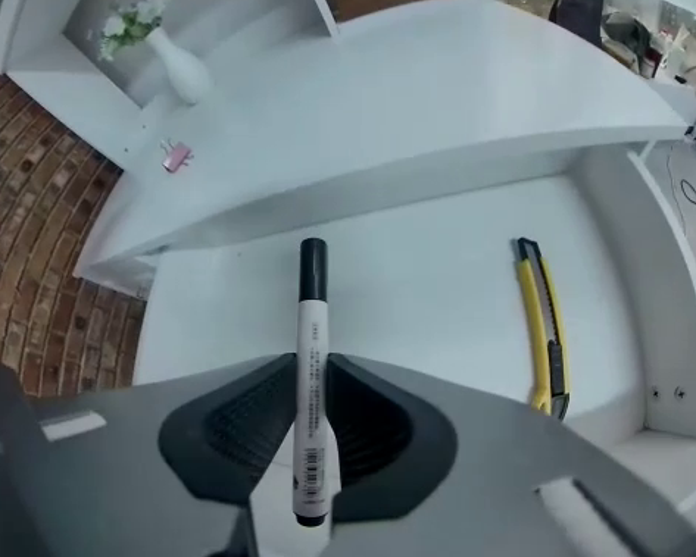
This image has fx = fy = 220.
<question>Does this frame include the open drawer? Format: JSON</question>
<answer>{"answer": true}</answer>
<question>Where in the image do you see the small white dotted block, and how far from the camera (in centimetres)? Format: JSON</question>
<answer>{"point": null, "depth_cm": null}</answer>
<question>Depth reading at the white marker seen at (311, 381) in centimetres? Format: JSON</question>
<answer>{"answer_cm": 10.7}</answer>
